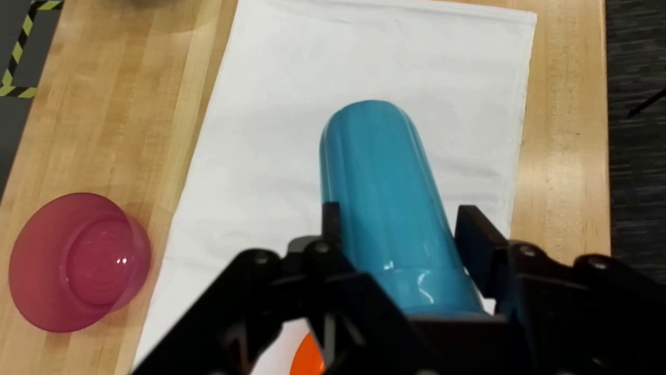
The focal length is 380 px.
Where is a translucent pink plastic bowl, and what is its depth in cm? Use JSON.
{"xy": [79, 262], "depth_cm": 39.3}
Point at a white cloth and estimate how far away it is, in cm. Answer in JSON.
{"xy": [426, 55], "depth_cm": 38.6}
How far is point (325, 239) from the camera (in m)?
0.130
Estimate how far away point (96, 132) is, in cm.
43.2
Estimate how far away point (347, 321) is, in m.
0.087
